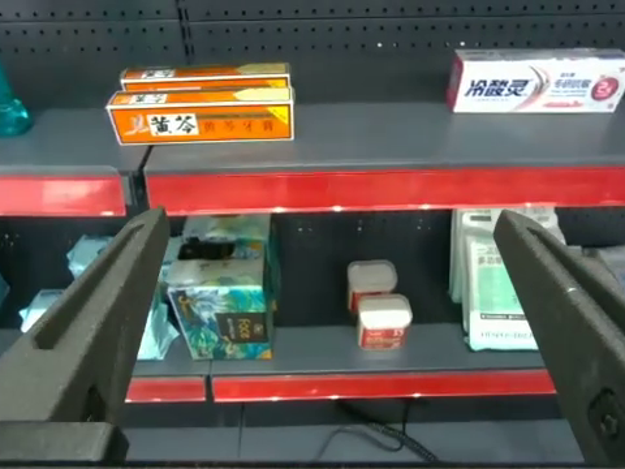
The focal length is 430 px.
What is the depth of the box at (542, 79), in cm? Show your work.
Real size ≈ 6.6 cm
Edge pixels: (542, 50), (542, 112)
Size in pixels = 112 - 50 = 62 px
Distance = focal length × real size / size in pixels = 430 × 6.6 / 62 = 45.8 cm
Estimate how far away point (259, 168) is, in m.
0.409
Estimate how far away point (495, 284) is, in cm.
72.1
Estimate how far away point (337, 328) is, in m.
0.764
